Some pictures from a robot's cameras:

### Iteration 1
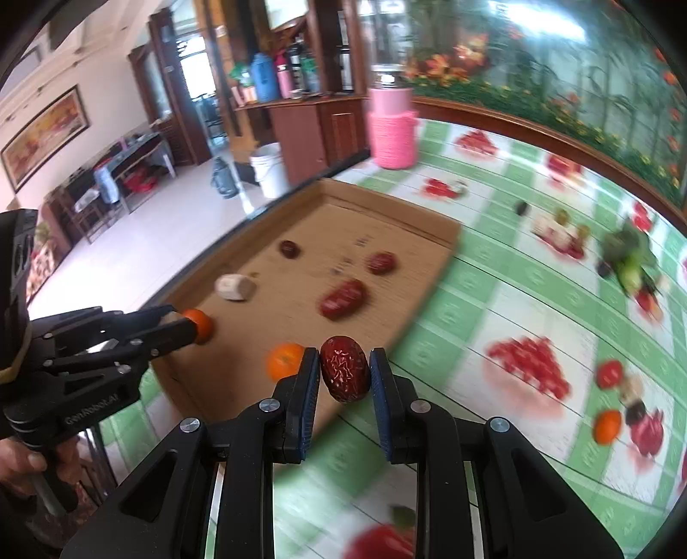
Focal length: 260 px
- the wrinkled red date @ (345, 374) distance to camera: 111 mm

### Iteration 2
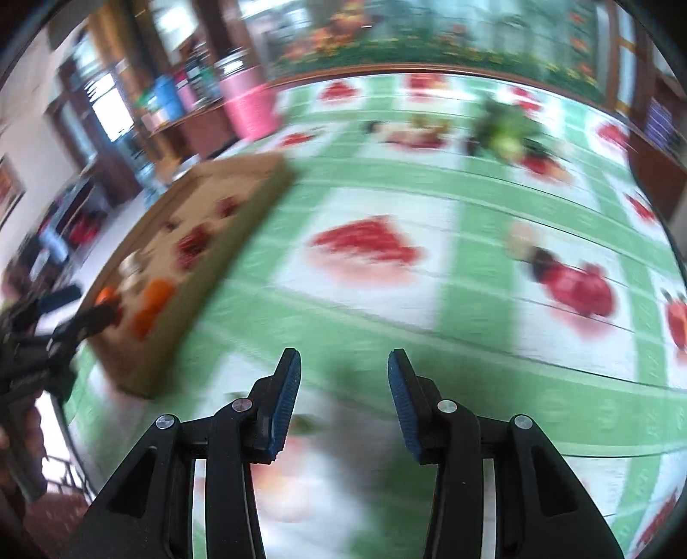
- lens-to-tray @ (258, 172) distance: 309 mm
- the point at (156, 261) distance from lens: 269 mm

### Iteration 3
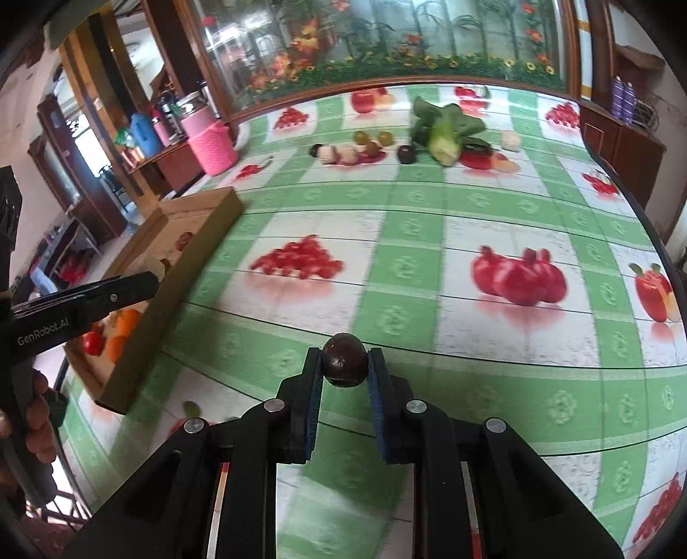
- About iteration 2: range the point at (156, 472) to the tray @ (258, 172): 337 mm
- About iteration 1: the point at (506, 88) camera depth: 730 mm

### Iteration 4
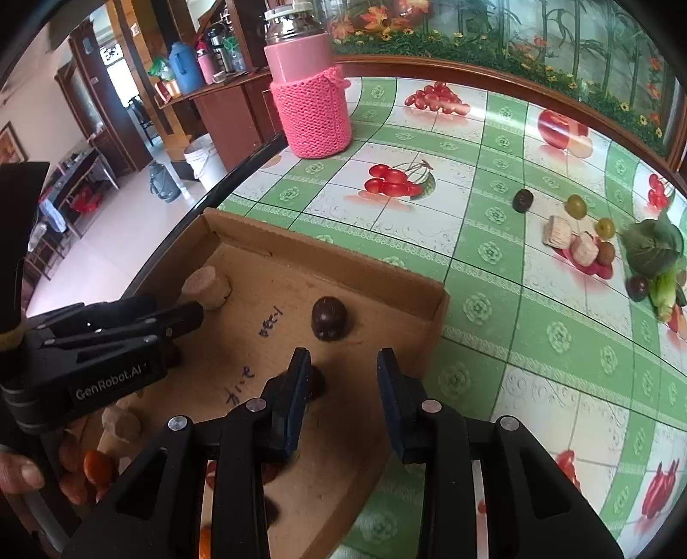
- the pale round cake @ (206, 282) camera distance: 171 mm
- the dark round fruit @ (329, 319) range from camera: 146 mm
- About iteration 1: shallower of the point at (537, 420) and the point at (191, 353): The point at (537, 420)
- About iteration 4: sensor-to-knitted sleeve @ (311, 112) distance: 224 mm
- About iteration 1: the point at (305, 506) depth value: 135 mm
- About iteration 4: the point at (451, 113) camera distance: 282 mm
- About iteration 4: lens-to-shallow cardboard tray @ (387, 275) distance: 142 mm
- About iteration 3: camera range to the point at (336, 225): 257 mm
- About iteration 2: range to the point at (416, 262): 197 mm
